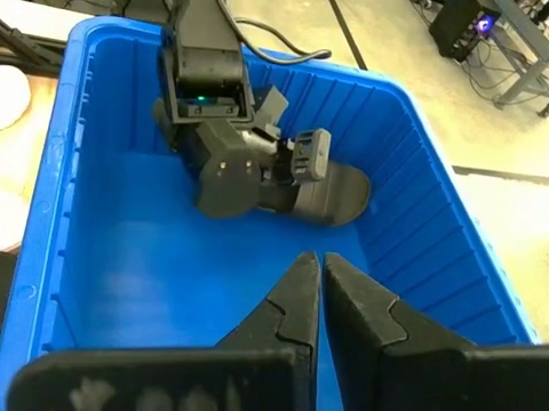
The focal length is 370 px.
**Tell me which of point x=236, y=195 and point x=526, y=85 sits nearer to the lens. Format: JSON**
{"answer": "point x=236, y=195"}

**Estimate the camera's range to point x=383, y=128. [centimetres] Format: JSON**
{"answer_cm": 58.8}

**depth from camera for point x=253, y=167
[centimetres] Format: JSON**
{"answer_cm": 32.6}

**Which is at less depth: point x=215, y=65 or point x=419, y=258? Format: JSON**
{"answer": "point x=215, y=65"}

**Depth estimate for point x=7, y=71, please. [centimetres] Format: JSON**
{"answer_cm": 53.5}

